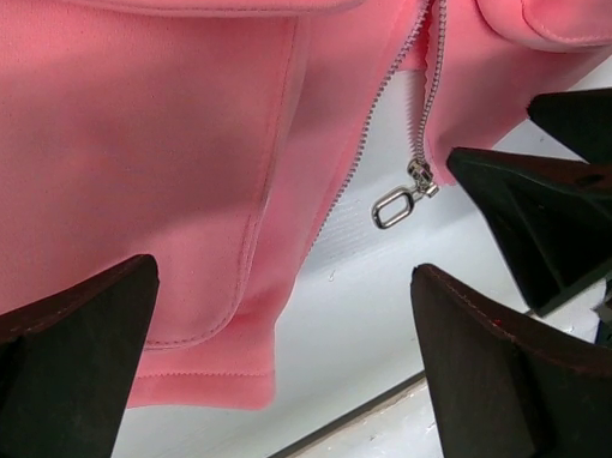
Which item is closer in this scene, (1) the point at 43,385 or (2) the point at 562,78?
(1) the point at 43,385

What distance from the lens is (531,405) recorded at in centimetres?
7.3

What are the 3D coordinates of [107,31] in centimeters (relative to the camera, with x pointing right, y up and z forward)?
(-5.1, 5.1, 11.9)

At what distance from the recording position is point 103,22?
11.8cm

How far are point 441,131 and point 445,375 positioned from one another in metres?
0.138

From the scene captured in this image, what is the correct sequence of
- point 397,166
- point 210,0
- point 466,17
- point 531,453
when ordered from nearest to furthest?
point 531,453, point 210,0, point 466,17, point 397,166

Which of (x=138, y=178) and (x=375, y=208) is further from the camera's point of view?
(x=375, y=208)

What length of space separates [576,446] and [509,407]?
18mm

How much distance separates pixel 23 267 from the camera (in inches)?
5.26

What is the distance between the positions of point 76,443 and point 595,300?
0.393m

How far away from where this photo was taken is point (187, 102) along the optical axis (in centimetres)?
13.4

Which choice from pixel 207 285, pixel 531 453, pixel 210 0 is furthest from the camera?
pixel 207 285

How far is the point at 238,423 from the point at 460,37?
0.723 ft

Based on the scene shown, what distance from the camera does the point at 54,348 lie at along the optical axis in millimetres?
91

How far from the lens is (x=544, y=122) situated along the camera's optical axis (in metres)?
0.232

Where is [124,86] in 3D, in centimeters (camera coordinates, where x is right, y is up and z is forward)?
(-4.9, 3.9, 12.6)

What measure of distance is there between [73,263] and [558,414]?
130 millimetres

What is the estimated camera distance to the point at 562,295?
174 millimetres

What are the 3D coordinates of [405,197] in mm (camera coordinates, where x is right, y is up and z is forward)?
(50, 16, 240)

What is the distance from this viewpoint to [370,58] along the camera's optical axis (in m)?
0.175

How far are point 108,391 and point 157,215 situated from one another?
54mm

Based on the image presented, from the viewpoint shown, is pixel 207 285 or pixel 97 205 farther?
pixel 207 285

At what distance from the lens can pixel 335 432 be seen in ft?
0.968
